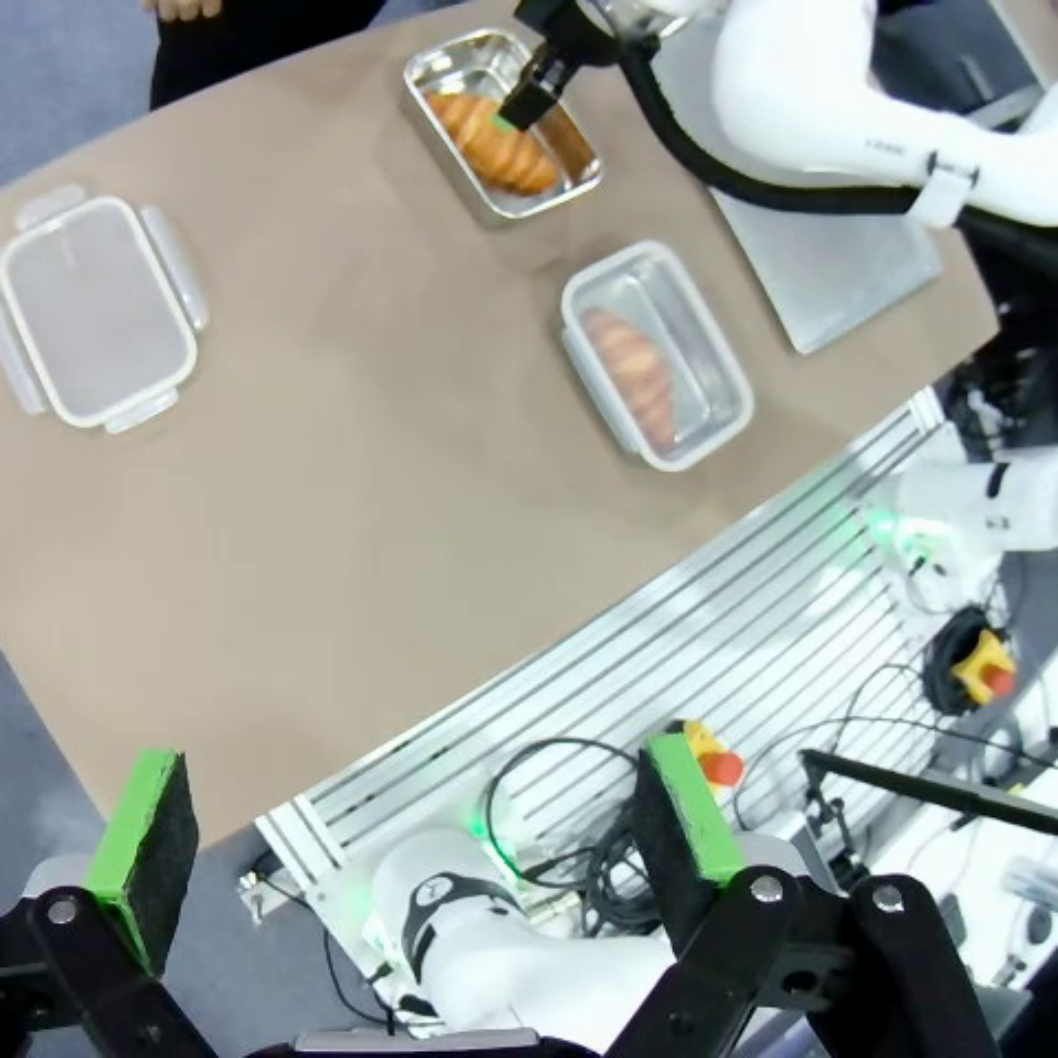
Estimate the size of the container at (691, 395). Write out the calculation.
True size ~ 19.7 cm
Opposite edges: (595, 262), (710, 453)
Size in the image = sqrt((710 - 595)**2 + (453 - 262)**2) = 223 px
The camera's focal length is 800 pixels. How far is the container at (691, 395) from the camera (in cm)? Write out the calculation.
Depth = focal length * true size / size in the image = 800 * 19.7 / 223 = 70.7 cm
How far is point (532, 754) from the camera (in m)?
0.835
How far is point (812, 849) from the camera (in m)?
0.886
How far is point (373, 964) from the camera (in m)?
0.790
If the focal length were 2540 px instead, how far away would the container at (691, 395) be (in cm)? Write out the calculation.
Depth = focal length * true size / size in the image = 2540 * 19.7 / 223 = 224.4 cm
